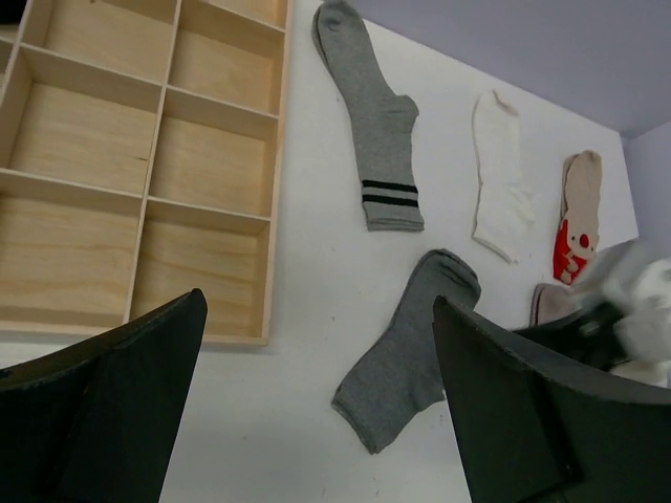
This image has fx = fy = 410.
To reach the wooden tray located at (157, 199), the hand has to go left.
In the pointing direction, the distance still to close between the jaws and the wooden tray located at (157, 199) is 16.7 centimetres.
